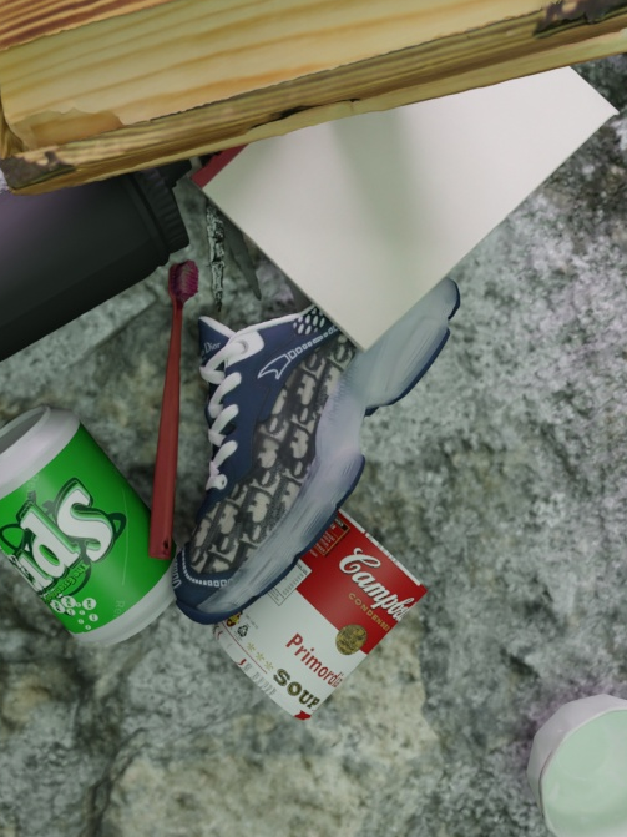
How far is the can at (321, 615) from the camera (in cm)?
75.3
